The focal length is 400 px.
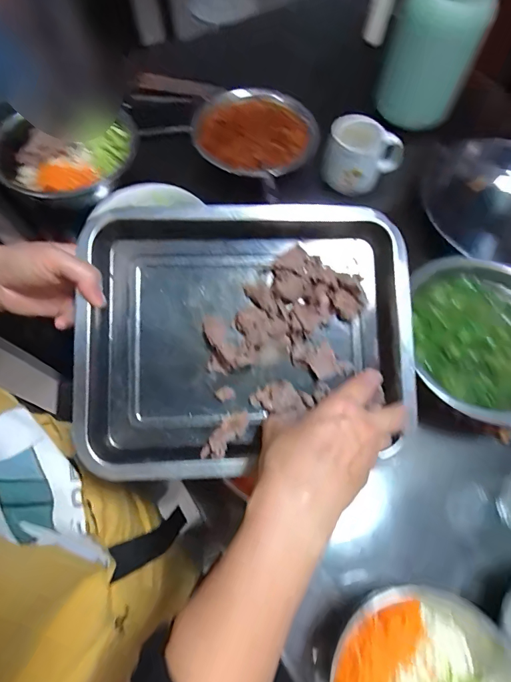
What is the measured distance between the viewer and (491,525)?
51.0cm

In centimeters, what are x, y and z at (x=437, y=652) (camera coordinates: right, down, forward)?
(17.6, 30.0, 38.8)

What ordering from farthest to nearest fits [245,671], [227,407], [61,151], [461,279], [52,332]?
[52,332] > [61,151] > [461,279] > [227,407] > [245,671]

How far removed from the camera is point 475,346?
0.524 meters

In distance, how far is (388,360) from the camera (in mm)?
405

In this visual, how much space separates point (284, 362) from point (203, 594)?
20.3cm

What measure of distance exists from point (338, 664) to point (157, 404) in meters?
0.287

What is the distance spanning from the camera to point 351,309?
1.245 ft

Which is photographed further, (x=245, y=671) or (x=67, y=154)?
(x=67, y=154)

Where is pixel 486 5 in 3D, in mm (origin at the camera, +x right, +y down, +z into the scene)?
(327, -475, 571)

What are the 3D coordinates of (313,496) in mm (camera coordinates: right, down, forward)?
(35, 93, 242)

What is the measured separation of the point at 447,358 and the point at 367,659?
0.339m

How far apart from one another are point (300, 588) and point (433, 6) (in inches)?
32.09

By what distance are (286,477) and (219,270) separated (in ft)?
0.697

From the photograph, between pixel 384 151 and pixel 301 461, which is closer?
pixel 301 461

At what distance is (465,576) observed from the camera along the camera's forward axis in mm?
500

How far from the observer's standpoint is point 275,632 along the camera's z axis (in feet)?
0.726

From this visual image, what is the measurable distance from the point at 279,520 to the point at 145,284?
24.4 cm

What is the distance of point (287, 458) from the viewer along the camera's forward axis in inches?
10.01

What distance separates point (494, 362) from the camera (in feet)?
1.699

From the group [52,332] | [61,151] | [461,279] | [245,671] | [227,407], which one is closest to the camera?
[245,671]

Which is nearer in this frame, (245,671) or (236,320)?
(245,671)

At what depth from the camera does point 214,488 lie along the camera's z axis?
1.912 ft
